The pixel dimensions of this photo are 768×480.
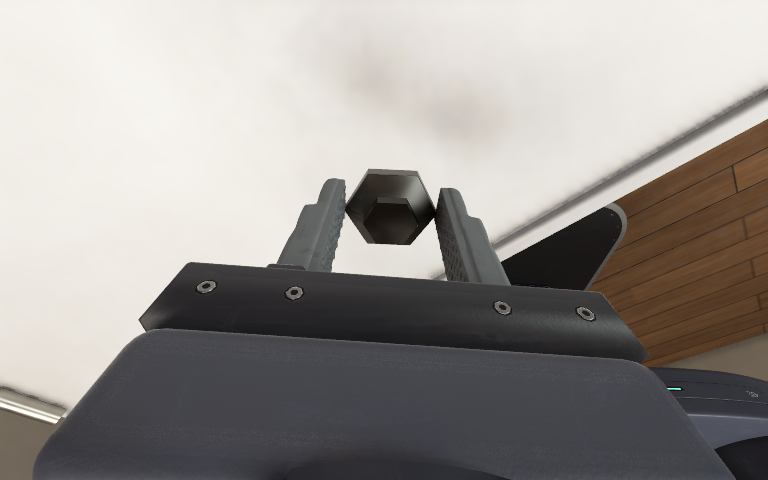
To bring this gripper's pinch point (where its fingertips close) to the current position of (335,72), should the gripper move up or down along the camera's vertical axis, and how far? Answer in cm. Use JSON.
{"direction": "up", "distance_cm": 11.3}

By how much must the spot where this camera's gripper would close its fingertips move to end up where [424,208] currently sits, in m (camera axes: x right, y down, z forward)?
(0.017, 0.006, -0.008)

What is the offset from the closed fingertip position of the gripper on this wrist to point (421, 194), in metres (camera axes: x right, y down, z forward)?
(0.015, -0.001, -0.011)

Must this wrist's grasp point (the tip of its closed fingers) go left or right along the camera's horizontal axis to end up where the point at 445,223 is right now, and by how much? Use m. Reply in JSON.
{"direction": "right", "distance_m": 0.024}

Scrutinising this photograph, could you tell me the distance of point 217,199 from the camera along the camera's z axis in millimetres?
311

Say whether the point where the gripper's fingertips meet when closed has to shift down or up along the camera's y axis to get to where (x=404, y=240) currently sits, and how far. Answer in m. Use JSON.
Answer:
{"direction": "down", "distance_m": 0.022}

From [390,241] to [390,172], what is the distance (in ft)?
0.12

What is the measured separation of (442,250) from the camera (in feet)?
0.45

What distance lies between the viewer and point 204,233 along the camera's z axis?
1.105ft

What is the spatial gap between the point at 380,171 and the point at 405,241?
0.04 m

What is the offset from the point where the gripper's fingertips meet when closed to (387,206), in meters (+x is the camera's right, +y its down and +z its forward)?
(-0.002, 0.006, -0.018)

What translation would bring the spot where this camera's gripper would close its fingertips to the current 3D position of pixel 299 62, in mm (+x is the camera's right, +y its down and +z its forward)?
(-71, -119, 75)

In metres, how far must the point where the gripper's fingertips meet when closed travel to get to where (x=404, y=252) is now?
0.19

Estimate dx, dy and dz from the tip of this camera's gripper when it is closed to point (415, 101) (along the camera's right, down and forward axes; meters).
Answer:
(0.023, -0.095, 0.090)

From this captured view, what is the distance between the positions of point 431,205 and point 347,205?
0.04 meters

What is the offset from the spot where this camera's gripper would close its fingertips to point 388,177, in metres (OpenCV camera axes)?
(-0.002, -0.009, -0.015)

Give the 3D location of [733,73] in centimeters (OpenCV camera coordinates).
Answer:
(27.6, -13.2, 23.6)

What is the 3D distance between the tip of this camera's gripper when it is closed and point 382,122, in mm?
129

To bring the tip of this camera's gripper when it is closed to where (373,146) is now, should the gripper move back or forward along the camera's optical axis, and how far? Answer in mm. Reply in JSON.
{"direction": "forward", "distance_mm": 113}

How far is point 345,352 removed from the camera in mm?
59
